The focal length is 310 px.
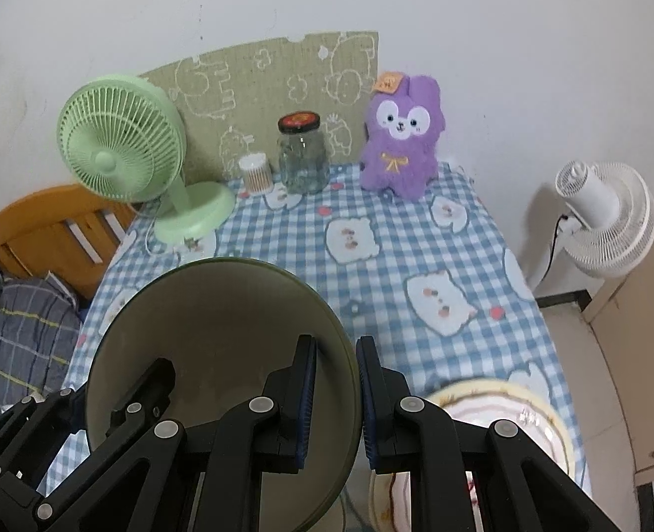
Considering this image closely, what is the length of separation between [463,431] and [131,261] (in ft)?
1.894

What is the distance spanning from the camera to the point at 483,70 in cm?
44.5

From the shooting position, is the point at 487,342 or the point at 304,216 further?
the point at 304,216

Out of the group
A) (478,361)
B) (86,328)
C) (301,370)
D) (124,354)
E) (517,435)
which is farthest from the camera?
(86,328)

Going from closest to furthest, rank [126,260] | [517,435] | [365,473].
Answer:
[517,435] < [365,473] < [126,260]

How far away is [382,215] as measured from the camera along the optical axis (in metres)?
0.488

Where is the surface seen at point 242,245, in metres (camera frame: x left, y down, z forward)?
(0.136, -0.033, 0.483)

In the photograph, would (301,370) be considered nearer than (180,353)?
Yes

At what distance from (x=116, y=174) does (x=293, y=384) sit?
41.4cm

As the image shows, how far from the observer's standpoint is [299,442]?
0.069 metres

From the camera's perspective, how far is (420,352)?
33.5cm

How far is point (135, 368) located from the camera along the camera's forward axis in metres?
0.126

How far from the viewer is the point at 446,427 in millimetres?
66

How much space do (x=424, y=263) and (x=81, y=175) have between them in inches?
20.58

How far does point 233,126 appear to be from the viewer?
531 mm

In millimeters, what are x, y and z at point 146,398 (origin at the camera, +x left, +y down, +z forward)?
(81, 59, 111)

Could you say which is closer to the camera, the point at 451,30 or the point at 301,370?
the point at 301,370

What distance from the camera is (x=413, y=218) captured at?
0.488m

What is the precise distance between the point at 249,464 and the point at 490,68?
2.173ft

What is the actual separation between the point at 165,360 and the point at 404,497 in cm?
21.2

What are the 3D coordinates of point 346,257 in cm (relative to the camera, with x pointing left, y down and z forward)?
(-2.8, -1.3, 44.4)

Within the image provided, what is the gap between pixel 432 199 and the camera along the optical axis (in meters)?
0.512

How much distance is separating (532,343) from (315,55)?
554mm
